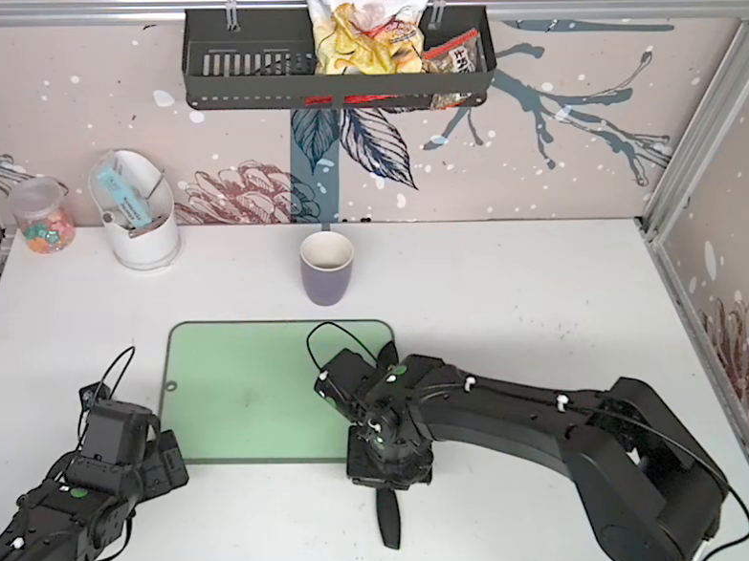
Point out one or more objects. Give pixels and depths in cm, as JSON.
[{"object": "small dark snack packet", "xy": [466, 53], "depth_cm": 87.6}, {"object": "teal packet in holder", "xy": [132, 205], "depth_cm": 106.1}, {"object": "glass jar with candies", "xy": [44, 210], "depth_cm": 114.8}]
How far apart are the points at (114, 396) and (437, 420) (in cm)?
37.3
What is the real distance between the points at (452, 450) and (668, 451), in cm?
44.4
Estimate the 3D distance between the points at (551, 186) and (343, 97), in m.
0.534
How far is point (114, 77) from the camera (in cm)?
106.9
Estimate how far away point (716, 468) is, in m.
0.529
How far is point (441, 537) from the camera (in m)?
0.877
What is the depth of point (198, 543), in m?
0.879
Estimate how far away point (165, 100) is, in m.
1.092
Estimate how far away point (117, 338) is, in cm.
107.6
